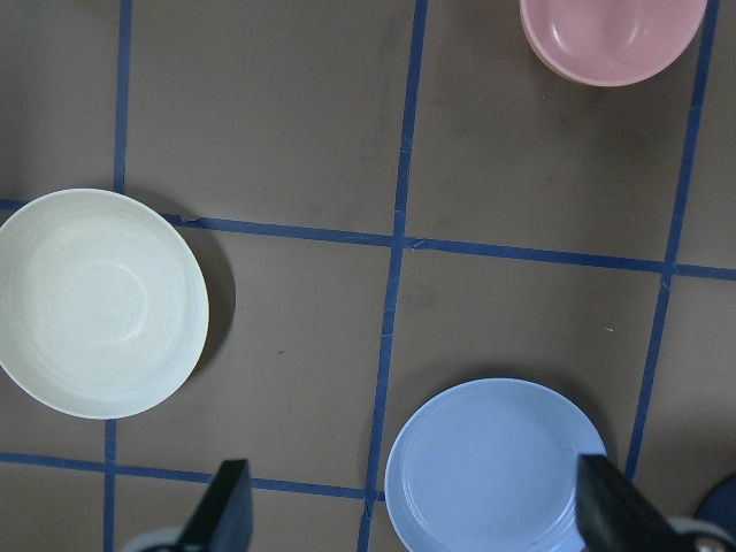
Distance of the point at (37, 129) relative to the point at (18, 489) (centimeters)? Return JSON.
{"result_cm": 34.0}
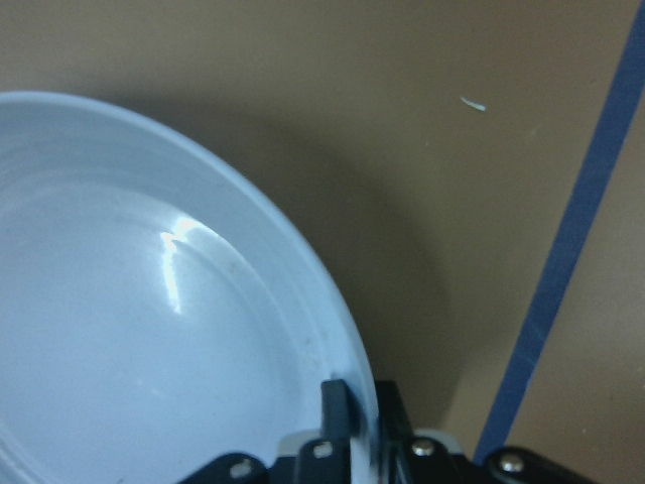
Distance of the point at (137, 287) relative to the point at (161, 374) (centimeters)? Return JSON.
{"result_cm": 3.2}
